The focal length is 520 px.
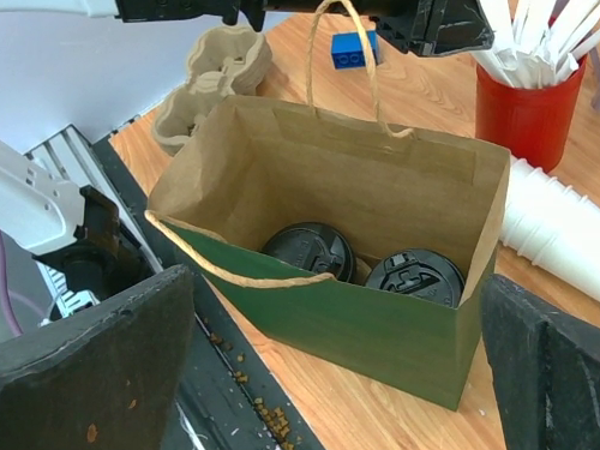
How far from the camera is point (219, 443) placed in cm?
53.5

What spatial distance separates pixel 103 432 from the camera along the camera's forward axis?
0.102 metres

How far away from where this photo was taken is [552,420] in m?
0.088

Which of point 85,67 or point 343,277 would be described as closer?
point 343,277

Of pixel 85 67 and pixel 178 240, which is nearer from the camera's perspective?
pixel 178 240

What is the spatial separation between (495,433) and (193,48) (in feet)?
1.999

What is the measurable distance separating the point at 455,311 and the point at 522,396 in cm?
17.1

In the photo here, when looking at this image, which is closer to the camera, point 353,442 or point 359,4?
point 359,4

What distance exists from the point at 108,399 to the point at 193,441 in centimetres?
48.0

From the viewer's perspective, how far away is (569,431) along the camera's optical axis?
81 millimetres

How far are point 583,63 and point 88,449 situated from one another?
0.519 meters

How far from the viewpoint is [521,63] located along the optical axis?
16.57 inches

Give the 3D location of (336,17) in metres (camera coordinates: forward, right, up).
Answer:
(0.804, 0.060, 0.328)

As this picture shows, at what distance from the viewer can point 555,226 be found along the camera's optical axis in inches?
18.34

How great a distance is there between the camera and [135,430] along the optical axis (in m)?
0.115

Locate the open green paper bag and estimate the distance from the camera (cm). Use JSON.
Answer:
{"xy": [369, 339], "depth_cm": 38.9}

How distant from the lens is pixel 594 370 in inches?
2.85

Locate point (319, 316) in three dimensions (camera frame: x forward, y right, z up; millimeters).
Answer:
(391, 16, -69)
